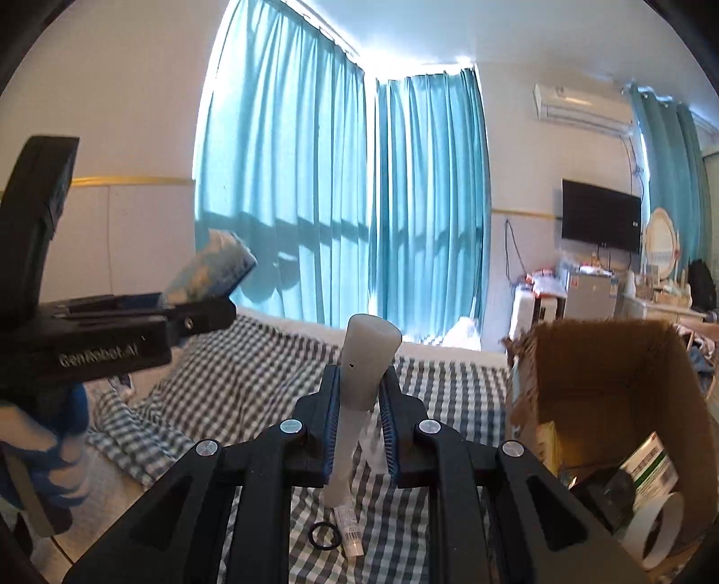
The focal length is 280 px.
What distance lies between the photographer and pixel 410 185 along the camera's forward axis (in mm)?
2137

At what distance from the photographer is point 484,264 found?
1.949 meters

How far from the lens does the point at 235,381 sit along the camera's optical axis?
17.79 inches

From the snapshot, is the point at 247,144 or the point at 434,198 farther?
the point at 434,198

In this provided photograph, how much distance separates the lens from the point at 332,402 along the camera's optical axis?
0.316 feet

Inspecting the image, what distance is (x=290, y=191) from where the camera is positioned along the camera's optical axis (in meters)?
1.283

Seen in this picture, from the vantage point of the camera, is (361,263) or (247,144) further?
(361,263)

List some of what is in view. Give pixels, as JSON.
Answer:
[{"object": "black ring", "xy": [325, 536]}, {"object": "small white tube", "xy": [349, 530]}, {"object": "open cardboard box", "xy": [607, 360]}]

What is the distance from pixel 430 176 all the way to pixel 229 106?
1642 millimetres

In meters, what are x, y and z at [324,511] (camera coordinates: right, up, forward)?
(-0.040, -0.241, 0.251)

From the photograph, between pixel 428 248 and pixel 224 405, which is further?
pixel 428 248

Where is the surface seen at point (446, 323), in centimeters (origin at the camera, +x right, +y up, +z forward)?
(72.7, -18.3, 223.7)

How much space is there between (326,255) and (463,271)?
111.0cm

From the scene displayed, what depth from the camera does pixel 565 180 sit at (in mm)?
1436

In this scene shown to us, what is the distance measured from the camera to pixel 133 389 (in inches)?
16.43

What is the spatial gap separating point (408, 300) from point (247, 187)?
5.397 ft

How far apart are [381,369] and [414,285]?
7.364ft

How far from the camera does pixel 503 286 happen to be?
1.900 m
